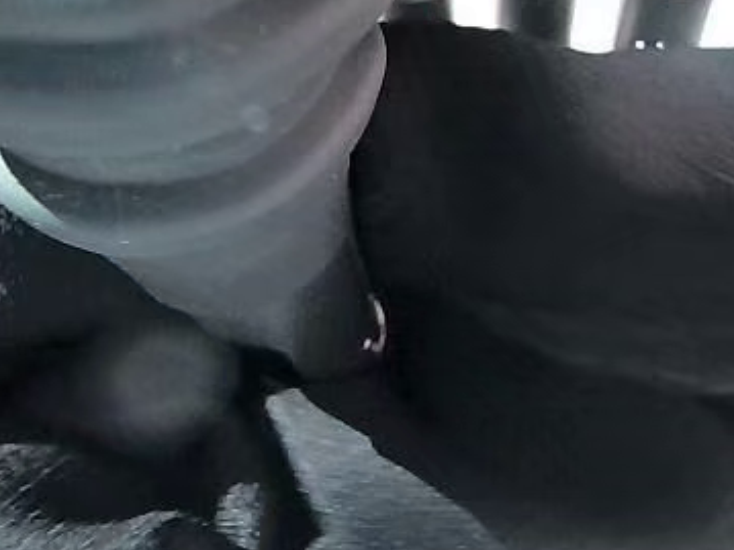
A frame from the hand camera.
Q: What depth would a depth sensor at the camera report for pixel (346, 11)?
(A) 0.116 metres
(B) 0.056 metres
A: B
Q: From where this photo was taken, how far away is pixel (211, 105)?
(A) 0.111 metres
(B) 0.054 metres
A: B
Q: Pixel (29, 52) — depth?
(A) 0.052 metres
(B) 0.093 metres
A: A
